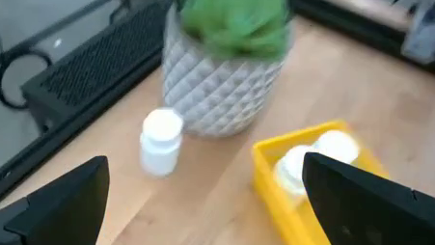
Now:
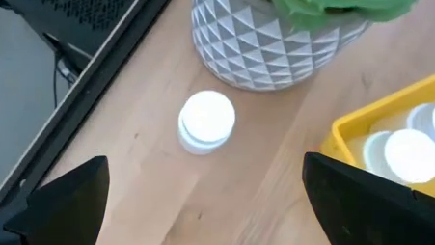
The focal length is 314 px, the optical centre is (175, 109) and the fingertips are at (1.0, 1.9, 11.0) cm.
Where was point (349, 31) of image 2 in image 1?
[268, 66]
